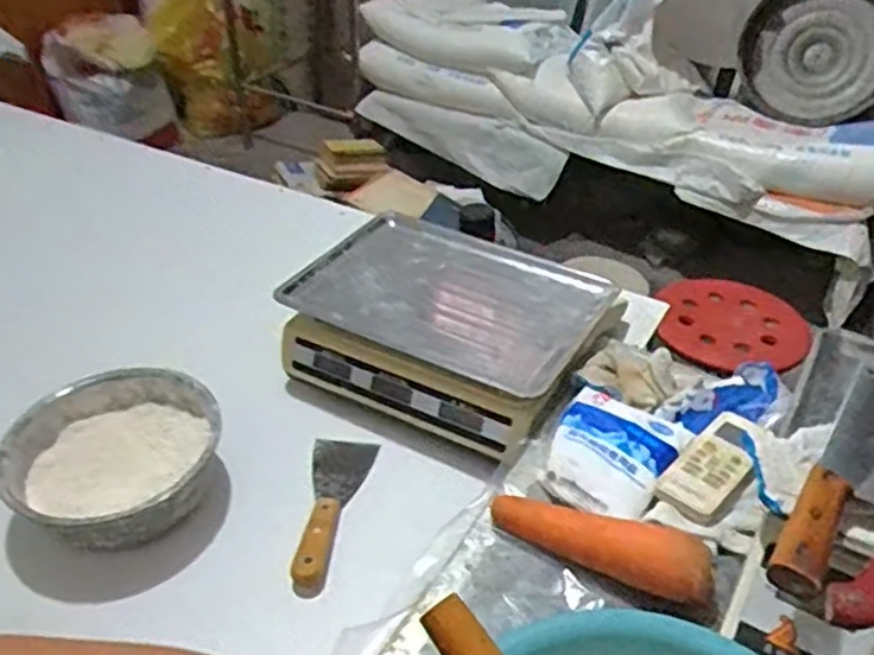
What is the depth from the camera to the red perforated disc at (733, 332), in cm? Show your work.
Edges: (656, 332), (812, 332)
Physical span across the view ~ 30.8 cm
Span in pixels = 812 - 656 = 156 px
Focal length ~ 780 px
Depth = focal length * physical span / span in pixels = 780 * 30.8 / 156 = 154.0 cm
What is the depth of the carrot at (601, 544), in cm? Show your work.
Edges: (490, 512), (712, 576)
Physical span across the view ~ 19.0 cm
Span in pixels = sqrt((712 - 490)**2 + (576 - 512)**2) = 231 px
Depth = focal length * physical span / span in pixels = 780 * 19.0 / 231 = 64.2 cm
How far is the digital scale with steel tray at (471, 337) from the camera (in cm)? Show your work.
Edges: (301, 269), (570, 375)
Physical span across the view ~ 33.8 cm
Span in pixels = sqrt((570 - 301)**2 + (375 - 269)**2) = 289 px
Depth = focal length * physical span / span in pixels = 780 * 33.8 / 289 = 91.2 cm
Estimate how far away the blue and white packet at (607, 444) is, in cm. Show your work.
Edges: (560, 416), (672, 463)
Physical span across the view ~ 11.2 cm
Span in pixels = sqrt((672 - 560)**2 + (463 - 416)**2) = 121 px
Depth = focal length * physical span / span in pixels = 780 * 11.2 / 121 = 72.2 cm
